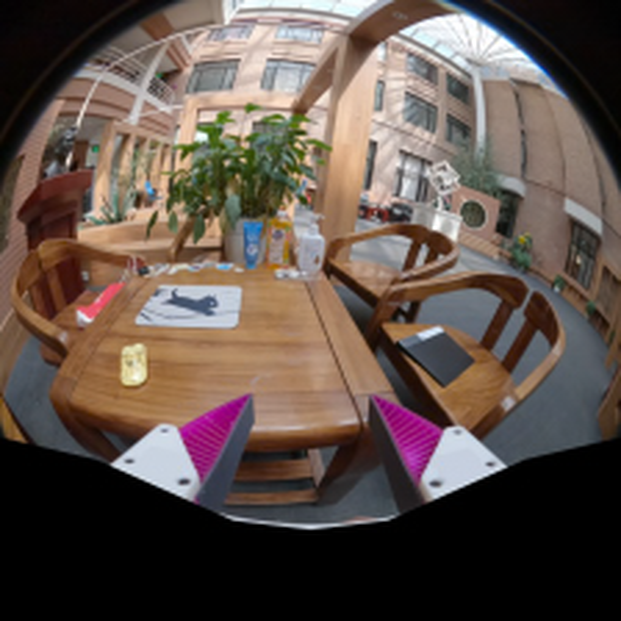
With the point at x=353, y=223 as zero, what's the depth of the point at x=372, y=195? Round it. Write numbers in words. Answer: Five hundred twelve centimetres
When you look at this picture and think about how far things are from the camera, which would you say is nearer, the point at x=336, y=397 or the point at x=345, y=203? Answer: The point at x=336, y=397
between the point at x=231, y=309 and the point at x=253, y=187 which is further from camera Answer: The point at x=253, y=187
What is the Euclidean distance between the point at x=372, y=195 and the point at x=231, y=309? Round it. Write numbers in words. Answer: Seven hundred seventy-one centimetres
